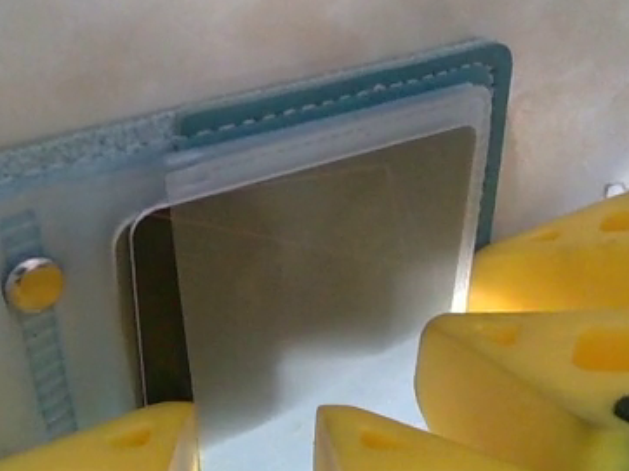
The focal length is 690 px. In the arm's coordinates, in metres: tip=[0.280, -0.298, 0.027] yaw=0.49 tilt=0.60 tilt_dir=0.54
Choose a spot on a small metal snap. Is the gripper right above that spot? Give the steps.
Small metal snap: pixel (32, 280)
Spot straight below the gripper: (219, 397)
Gap right in the picture ≈ -0.024 m
Gap up in the picture ≈ 0.027 m
Picture right, in the arm's axes = (cos(yaw), sin(yaw)) = (cos(0.49), sin(0.49)) = (0.882, 0.471)
Picture up, in the arm's axes = (-sin(yaw), cos(yaw)) = (-0.471, 0.882)
Move = gap right · picture right + gap up · picture up = -0.024 · (0.882, 0.471) + 0.027 · (-0.471, 0.882) = (-0.034, 0.013) m
Target = tip + move = (0.280, -0.298) + (-0.034, 0.013) = (0.246, -0.285) m
Distance to move = √((-0.034)² + 0.013²) = 0.036 m
Lined up (within 0.02 m)? 0.036 ≥ 0.02, so no
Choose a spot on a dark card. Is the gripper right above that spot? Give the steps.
Dark card: pixel (313, 233)
Spot straight below the gripper: (219, 397)
Gap right in the picture ≈ 0.016 m
Gap up in the picture ≈ 0.023 m
Picture right, in the arm's axes = (cos(yaw), sin(yaw)) = (cos(0.49), sin(0.49)) = (0.882, 0.471)
Picture up, in the arm's axes = (-sin(yaw), cos(yaw)) = (-0.471, 0.882)
Move = gap right · picture right + gap up · picture up = 0.016 · (0.882, 0.471) + 0.023 · (-0.471, 0.882) = (0.003, 0.028) m
Target = tip + move = (0.280, -0.298) + (0.003, 0.028) = (0.283, -0.270) m
Distance to move = √(0.003² + 0.028²) = 0.028 m
Lined up (within 0.02 m)? 0.028 ≥ 0.02, so no
